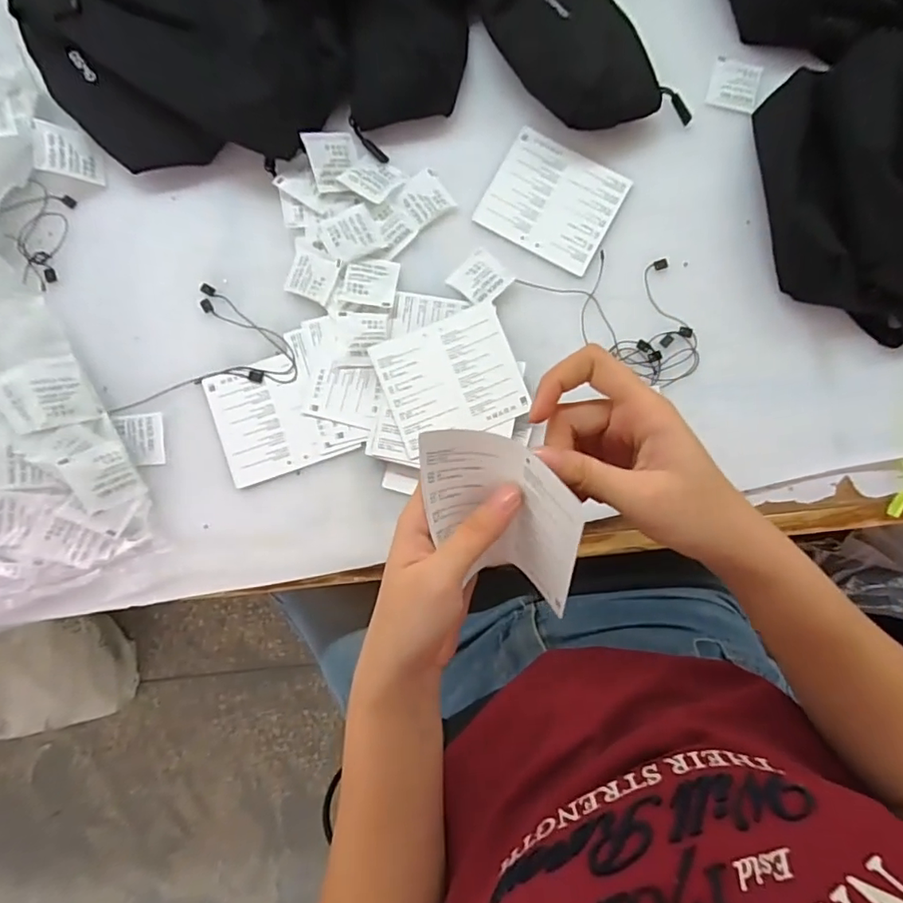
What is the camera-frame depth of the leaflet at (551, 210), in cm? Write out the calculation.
Edge pixels: (497, 170), (609, 229)
Actual span across the line of sight ≈ 10.1 cm
Apparent span = sqrt((609 - 497)^2 + (229 - 170)^2) = 127 px
Focal length ≈ 540 px
Distance = focal length * actual span / apparent span = 540 * 10.1 / 127 = 42.9 cm
